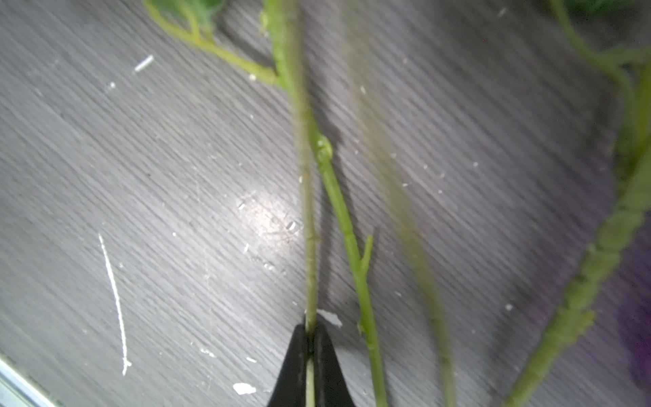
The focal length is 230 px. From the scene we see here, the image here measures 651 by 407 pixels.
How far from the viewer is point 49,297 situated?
12.4 cm

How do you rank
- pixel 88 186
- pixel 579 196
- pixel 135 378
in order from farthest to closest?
1. pixel 135 378
2. pixel 88 186
3. pixel 579 196

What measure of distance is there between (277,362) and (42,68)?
6.03 inches

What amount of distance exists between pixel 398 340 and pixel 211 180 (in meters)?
0.096

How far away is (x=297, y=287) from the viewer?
94mm

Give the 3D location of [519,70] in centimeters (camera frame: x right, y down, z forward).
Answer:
(5.9, -3.6, 6.4)

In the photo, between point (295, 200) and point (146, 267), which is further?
point (146, 267)

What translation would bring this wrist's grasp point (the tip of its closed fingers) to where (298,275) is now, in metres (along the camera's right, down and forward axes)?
(-0.004, -0.024, -0.002)

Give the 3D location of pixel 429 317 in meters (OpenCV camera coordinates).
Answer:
(0.045, 0.040, 0.087)

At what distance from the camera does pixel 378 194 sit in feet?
0.261

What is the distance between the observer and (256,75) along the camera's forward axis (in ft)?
0.251

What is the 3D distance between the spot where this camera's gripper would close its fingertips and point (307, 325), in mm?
4

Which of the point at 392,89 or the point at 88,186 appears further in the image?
the point at 88,186

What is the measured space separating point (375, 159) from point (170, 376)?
146 millimetres

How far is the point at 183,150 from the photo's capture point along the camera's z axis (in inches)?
3.51

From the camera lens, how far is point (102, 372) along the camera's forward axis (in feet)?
0.431

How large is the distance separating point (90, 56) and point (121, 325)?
0.387 ft

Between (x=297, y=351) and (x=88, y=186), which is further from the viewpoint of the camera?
(x=88, y=186)

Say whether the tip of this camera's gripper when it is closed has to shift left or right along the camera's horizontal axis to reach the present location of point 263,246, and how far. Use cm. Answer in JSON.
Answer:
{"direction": "left", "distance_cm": 1.8}

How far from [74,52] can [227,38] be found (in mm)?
64

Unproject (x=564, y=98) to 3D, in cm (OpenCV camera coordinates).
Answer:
(7.1, -2.8, 6.4)

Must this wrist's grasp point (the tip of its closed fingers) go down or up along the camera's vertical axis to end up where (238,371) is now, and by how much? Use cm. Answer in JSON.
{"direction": "down", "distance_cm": 2.6}

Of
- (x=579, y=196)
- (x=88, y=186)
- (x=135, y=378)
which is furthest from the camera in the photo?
(x=135, y=378)

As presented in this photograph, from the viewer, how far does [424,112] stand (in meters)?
0.071

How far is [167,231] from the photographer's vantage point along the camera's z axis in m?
0.100

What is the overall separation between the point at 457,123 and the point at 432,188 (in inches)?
0.77

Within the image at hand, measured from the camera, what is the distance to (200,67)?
0.264 ft
